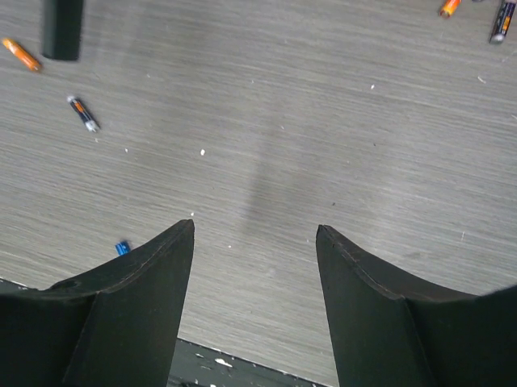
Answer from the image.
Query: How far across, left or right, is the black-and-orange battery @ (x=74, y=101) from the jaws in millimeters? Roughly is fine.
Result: Left: 185 mm
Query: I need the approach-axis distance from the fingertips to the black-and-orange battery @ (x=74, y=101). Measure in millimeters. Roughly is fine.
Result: 191 mm
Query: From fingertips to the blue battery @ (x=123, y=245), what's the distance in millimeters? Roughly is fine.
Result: 220 mm
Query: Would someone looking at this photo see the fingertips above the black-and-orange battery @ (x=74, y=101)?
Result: No
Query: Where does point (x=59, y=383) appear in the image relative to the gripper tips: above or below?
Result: Below
